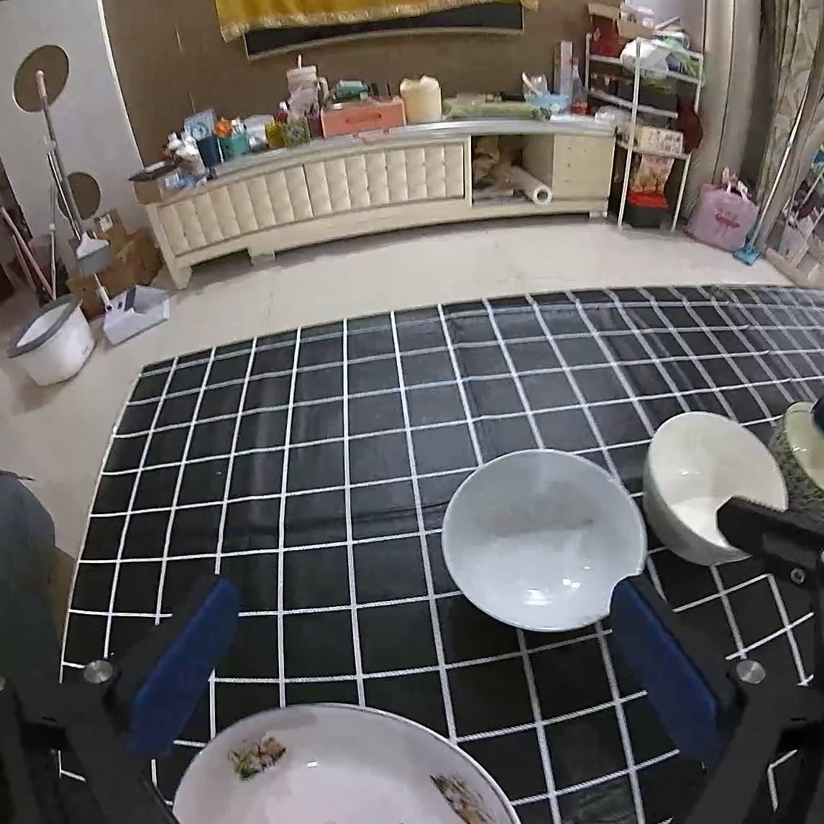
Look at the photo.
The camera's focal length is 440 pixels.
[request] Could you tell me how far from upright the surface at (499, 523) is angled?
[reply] 47°
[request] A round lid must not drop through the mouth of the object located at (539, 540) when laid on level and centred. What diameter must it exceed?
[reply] 0.101 m
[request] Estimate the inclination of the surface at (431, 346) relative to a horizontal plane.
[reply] 0°
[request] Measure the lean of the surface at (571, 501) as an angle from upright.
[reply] 35°
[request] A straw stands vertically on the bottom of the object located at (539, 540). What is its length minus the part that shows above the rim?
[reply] 0.040 m
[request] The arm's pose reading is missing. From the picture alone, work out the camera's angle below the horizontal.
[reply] 48°
